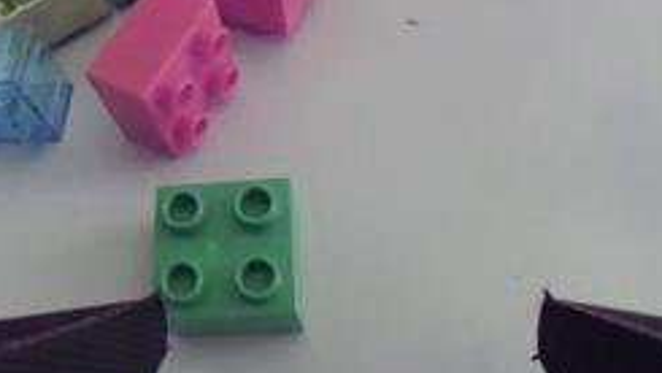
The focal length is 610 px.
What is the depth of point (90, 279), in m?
0.14
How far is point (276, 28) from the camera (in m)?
0.17
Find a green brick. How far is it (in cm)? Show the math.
Pixel: (231, 250)
Endpoints: (153, 265), (293, 254)
Span in the image = √((293 − 153)² + (265 − 254)²) = 140 px
Actual span ≈ 3.1 cm
Depth = focal length × actual span / span in the image = 610 × 3.1 / 140 = 13.5 cm
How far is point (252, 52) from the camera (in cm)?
17.4
